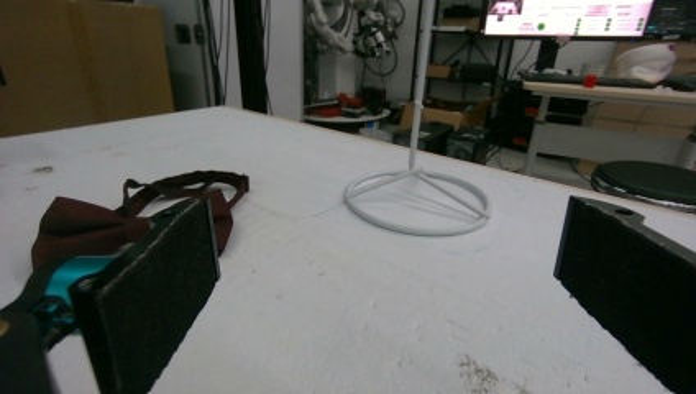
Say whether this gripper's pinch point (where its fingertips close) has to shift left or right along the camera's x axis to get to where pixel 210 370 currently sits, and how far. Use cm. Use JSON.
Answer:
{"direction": "left", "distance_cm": 7.2}

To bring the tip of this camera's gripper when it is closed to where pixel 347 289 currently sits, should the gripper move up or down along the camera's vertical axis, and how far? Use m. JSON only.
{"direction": "down", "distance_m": 0.051}

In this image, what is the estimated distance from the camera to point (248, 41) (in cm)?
137.7

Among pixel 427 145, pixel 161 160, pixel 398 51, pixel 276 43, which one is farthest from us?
pixel 398 51

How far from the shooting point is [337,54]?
2974mm

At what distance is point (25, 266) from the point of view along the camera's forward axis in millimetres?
231

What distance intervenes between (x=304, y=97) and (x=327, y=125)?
0.32 m

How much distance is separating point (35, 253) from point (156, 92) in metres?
1.92

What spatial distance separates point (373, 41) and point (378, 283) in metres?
3.06

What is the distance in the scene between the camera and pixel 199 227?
8.9cm

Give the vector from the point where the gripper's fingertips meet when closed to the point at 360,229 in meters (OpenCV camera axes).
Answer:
(0.001, 0.020, 0.175)

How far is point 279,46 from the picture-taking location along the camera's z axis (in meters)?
2.41

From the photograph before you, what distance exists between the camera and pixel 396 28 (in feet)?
10.53

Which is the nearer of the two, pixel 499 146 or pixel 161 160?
pixel 161 160

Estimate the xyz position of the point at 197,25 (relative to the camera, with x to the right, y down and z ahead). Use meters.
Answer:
(-0.868, -0.989, 2.051)

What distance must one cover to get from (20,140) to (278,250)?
18.41 inches

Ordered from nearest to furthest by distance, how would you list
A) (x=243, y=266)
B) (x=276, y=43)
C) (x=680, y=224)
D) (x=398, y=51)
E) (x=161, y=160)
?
(x=243, y=266), (x=680, y=224), (x=161, y=160), (x=276, y=43), (x=398, y=51)

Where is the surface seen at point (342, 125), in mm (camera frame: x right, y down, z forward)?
(-48, -610, 3081)

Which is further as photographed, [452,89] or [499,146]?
[452,89]

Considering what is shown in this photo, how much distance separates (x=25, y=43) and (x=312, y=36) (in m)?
1.78

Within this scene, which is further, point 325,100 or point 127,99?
point 325,100

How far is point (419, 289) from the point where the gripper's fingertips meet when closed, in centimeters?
12.7

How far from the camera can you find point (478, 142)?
174.9 centimetres

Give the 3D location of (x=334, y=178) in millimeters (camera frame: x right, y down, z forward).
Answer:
(-15, -20, 386)

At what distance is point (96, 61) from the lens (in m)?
1.63

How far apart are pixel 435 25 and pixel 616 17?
178.7 cm

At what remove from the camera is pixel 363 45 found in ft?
9.76
